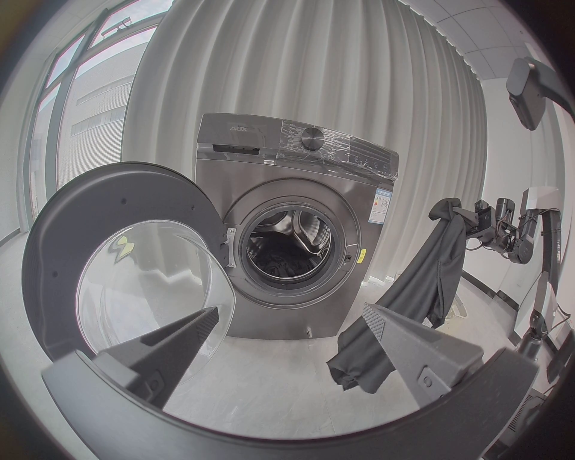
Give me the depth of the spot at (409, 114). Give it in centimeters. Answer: Roughly 71 centimeters
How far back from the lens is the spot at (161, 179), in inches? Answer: Roughly 7 inches
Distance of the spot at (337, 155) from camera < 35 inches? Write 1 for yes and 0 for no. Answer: 1
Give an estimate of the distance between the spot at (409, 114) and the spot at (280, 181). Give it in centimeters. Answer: Roughly 110 centimeters
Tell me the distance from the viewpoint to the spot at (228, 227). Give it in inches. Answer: Roughly 17 inches
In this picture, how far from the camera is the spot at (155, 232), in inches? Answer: Roughly 8 inches
